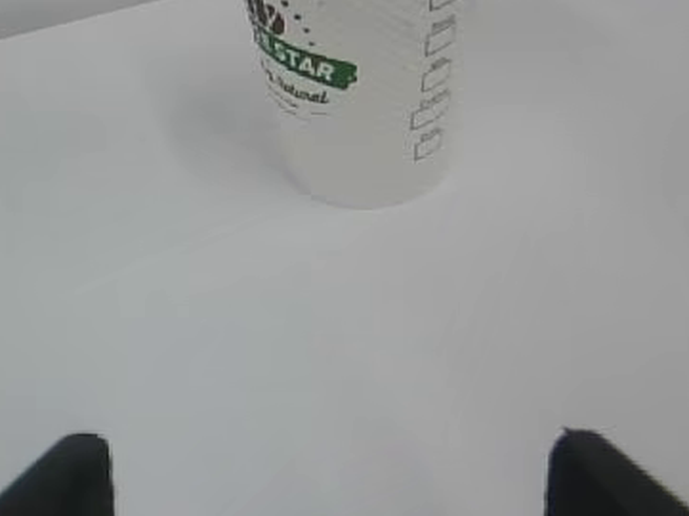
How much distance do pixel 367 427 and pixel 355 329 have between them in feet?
0.113

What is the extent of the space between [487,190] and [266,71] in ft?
0.273

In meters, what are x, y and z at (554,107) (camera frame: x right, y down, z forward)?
(0.076, -0.054, 0.344)

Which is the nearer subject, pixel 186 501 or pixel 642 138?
pixel 186 501

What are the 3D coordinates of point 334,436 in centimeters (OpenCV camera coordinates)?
(-0.3, 4.6, 24.2)

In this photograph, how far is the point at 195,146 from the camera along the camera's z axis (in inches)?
13.34

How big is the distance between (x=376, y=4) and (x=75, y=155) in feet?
0.466

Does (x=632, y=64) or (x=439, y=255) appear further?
(x=632, y=64)

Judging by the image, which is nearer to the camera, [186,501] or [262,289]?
[186,501]

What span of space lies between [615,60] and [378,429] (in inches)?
7.70

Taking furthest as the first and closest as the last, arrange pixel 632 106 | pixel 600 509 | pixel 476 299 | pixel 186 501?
pixel 632 106
pixel 476 299
pixel 186 501
pixel 600 509

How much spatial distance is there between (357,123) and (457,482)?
0.110m

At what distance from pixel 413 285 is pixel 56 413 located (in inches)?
4.25

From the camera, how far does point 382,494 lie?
0.750 feet

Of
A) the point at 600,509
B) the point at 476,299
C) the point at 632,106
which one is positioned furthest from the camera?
the point at 632,106

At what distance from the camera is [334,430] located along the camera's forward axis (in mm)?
243

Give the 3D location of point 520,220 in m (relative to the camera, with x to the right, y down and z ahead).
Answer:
(0.056, -0.012, 0.300)

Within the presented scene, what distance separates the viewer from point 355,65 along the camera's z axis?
0.869 feet

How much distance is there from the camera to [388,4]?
250mm

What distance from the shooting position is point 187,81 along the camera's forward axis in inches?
14.61

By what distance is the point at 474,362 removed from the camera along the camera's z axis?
0.846 ft

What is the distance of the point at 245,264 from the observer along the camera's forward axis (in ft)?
0.956

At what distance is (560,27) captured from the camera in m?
0.385
